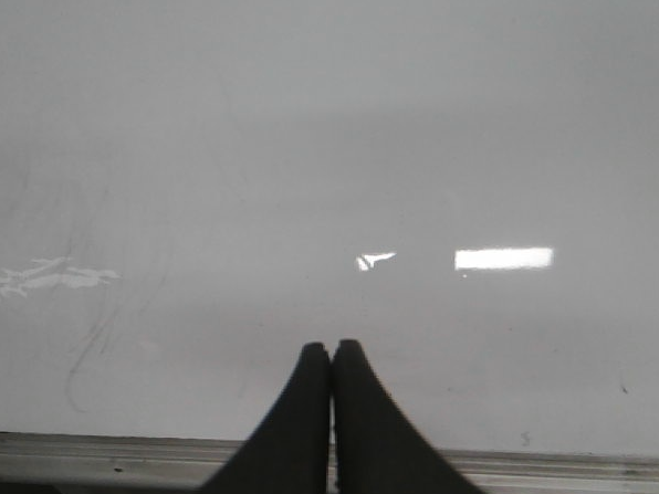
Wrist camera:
Operator: Does the spot at pixel (335, 410) or the spot at pixel (132, 167) sit farther from the camera?
Robot: spot at pixel (132, 167)
Operator: what depth is the spot at pixel (326, 87) at
Answer in cm. Round it. Leave out the unit.
Robot: 21
Operator: What's the range from the camera to the spot at pixel (37, 432)? Answer in cm. Round it. Leave out the unit.
Robot: 24
Operator: How far off is the spot at pixel (132, 167) from the spot at pixel (565, 46)? Answer in cm. Round it. Leave out the unit.
Robot: 17
Operator: Along the viewing direction, how far away is the spot at pixel (565, 46)? Answer in cm. Round it. Leave out the unit.
Robot: 19
Operator: what depth is the spot at pixel (421, 316) at
Answer in cm. Round it. Leave out the unit.
Robot: 21
Operator: How far apart are the spot at pixel (421, 316) and the spot at pixel (585, 20) in real space, point to point? Answer in cm. Round it. Leave out the unit.
Robot: 12
